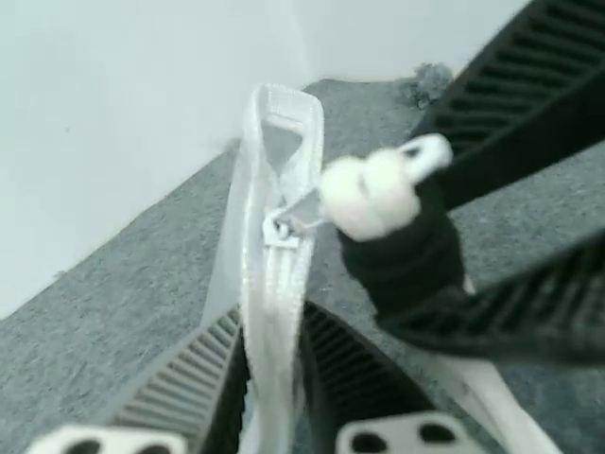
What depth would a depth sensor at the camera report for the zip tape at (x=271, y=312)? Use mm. Roughly 119 mm from the viewpoint.
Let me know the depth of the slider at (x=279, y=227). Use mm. Close to 128 mm.
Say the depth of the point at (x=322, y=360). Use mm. It's 96 mm away.
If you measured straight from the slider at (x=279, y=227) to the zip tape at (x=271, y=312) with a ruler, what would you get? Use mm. I get 25 mm.
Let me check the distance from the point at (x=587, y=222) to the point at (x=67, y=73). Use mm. My estimate is 459 mm.
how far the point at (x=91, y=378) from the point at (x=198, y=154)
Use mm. About 295 mm, straight-line.
